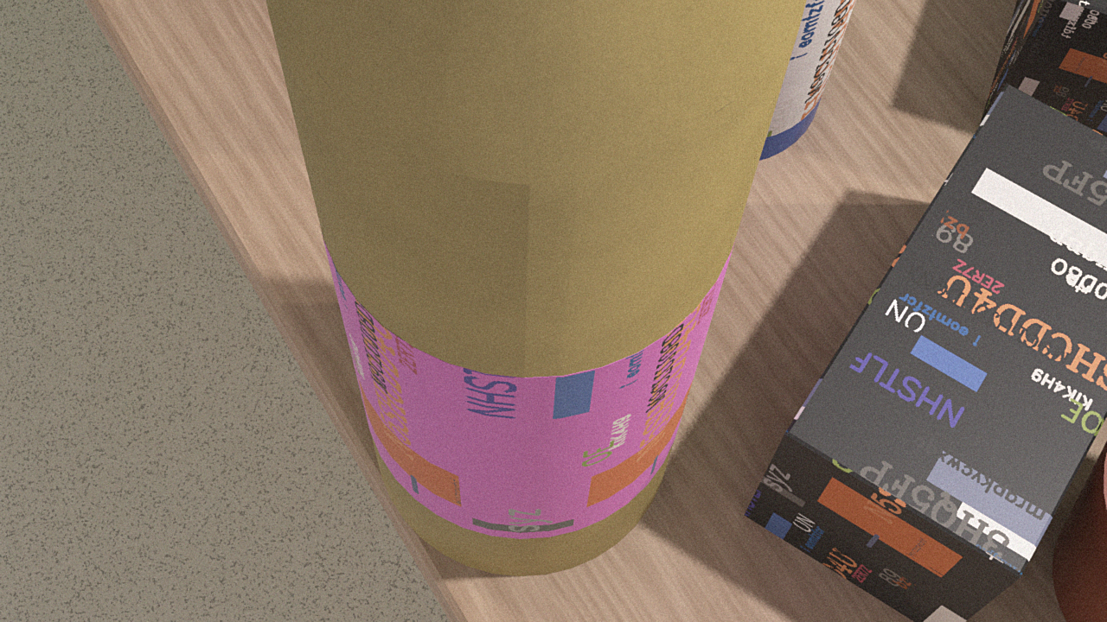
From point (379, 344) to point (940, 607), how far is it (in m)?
0.189

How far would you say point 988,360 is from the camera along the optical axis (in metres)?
0.389

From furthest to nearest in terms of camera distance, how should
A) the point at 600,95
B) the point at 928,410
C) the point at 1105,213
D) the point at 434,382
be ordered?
1. the point at 1105,213
2. the point at 928,410
3. the point at 434,382
4. the point at 600,95

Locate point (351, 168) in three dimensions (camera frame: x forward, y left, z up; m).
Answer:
(0.243, 0.032, 0.023)

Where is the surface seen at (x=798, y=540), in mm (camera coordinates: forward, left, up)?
(435, -70, -66)

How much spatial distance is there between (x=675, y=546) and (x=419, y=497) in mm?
85

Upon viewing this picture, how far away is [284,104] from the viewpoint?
0.499m

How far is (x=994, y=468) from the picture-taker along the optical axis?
14.85 inches

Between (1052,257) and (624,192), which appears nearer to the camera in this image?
(624,192)

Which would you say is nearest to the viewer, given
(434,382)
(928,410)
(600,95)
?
(600,95)

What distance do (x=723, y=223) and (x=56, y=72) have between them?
121.2 centimetres

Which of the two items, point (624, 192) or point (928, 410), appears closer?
point (624, 192)

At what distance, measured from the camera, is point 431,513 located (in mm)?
405

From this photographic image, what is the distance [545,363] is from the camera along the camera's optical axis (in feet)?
0.948

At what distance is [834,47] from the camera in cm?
45.5

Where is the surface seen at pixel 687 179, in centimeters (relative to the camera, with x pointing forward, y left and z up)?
(23.8, -2.1, 2.1)

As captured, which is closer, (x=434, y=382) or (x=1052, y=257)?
(x=434, y=382)

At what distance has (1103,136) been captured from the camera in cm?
41.8

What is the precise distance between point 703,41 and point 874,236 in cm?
27.8

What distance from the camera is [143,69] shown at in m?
0.503

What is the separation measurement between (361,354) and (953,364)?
0.154 m

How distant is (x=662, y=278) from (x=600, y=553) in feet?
0.604

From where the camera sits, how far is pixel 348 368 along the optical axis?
461mm
